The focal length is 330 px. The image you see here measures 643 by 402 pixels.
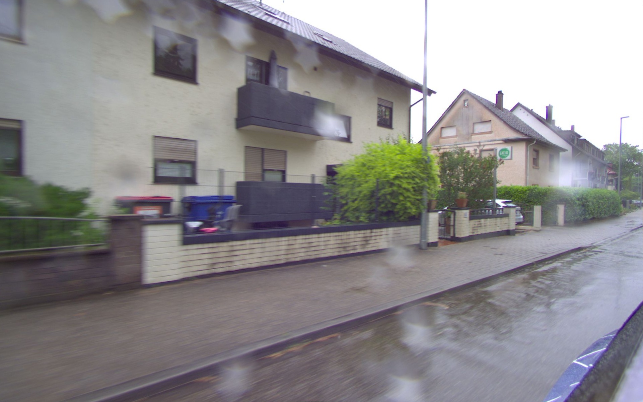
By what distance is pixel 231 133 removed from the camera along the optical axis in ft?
34.8

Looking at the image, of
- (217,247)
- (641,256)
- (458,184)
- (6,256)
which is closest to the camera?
(6,256)

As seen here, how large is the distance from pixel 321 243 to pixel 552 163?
3275cm

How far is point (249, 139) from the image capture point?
36.2ft

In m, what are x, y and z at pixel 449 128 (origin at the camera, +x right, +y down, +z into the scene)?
(12.62, -6.33, 31.77)

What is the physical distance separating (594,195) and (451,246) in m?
18.3

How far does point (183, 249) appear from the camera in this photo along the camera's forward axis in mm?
5218

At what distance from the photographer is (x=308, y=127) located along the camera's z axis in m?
11.3

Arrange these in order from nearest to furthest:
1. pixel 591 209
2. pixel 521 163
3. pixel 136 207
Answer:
pixel 136 207 < pixel 591 209 < pixel 521 163

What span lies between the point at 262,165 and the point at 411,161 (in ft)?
16.7

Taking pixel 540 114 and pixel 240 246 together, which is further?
pixel 540 114

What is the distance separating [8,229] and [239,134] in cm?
710

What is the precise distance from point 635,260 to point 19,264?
40.3 feet

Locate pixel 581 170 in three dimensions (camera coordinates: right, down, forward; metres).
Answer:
(32.33, -3.13, 40.63)

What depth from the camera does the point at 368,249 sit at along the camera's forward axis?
7.93 metres

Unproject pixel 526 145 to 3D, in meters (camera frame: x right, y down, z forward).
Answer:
(16.84, -4.00, 26.69)

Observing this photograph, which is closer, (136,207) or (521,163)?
(136,207)

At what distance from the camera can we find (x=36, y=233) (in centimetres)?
451

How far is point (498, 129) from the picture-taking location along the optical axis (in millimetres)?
28265

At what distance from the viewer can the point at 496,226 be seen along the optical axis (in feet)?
40.4

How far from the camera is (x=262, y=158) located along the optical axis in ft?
37.3

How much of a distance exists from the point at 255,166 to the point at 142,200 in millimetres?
3889
